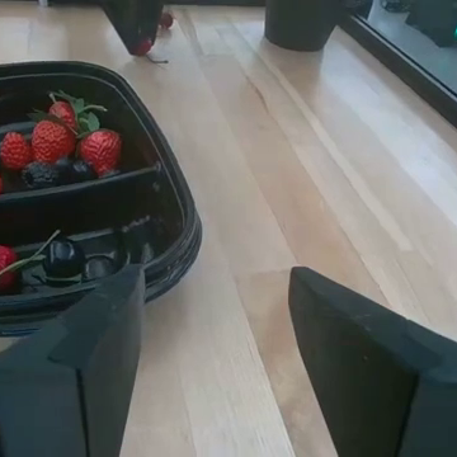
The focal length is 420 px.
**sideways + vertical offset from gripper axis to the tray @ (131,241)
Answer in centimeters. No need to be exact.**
Aligning the claw with the tray @ (131,241) in the gripper's frame takes 4 centimeters left and 5 centimeters down.

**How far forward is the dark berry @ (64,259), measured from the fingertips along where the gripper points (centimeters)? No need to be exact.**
Roughly 11 centimeters ahead of the tips.

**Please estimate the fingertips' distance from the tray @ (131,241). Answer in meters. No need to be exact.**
0.17 meters away.

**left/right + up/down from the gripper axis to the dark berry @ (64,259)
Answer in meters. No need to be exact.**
Move the gripper 0.07 meters left and 0.04 meters down.

